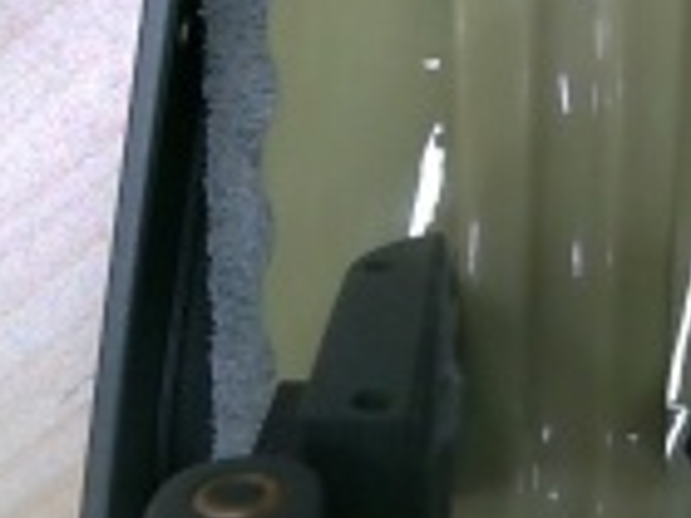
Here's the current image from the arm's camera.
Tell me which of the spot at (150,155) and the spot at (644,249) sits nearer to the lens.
the spot at (644,249)
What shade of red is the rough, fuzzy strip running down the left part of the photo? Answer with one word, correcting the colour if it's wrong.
Grey
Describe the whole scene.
A blurry close-up shows a shiny, olive-coloured area with ridges and bright reflections, bordered on the left by a rough grey strip and a dark straight edge. A dark gripper part with small holes reaches up from the bottom. Pale wood grain is visible at the far left.
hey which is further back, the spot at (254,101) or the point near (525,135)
the spot at (254,101)
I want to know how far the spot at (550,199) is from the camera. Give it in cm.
9.4 cm
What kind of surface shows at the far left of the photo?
A pale wood-grain surface
